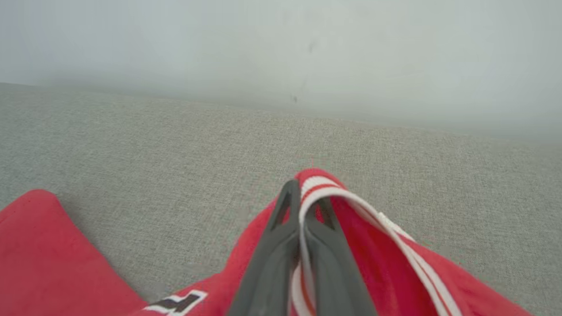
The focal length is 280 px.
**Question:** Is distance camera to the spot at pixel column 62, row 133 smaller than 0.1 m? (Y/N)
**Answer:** N

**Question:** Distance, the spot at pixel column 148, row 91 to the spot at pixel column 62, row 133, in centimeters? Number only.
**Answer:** 26

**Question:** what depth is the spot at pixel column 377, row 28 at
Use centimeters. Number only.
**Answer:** 33

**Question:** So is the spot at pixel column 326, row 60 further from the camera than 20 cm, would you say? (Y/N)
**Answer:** Y

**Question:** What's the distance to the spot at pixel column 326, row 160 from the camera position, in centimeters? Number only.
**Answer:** 22

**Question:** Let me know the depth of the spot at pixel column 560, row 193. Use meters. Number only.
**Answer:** 0.18

